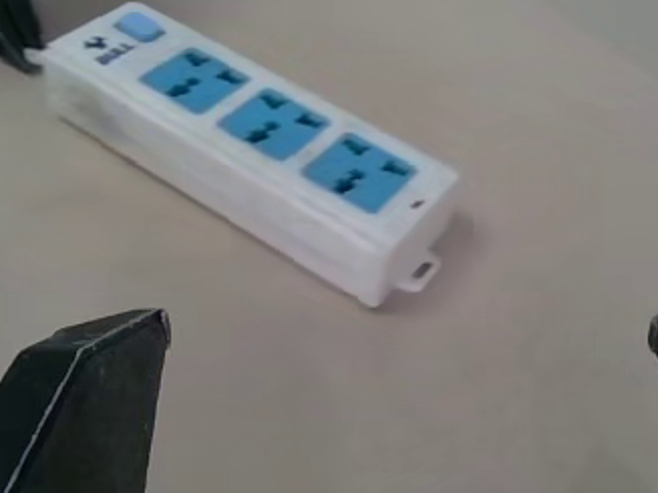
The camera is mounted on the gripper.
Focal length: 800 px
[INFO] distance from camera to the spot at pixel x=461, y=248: 30.6 cm
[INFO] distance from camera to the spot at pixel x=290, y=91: 31.0 cm
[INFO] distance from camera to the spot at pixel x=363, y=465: 24.6 cm
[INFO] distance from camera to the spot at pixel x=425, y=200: 28.1 cm
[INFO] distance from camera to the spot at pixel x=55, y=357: 7.5 cm
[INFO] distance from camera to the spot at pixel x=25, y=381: 7.2 cm
